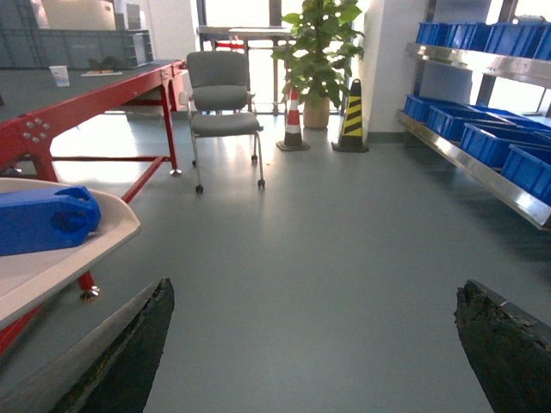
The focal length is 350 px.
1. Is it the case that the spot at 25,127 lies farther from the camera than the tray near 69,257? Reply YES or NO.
YES.
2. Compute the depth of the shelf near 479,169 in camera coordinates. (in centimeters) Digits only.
201.1
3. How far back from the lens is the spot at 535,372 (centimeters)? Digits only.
7.0
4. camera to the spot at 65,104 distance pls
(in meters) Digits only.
1.295
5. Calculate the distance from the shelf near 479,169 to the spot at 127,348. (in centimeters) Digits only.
229.2
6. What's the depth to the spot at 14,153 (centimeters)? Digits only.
105.0
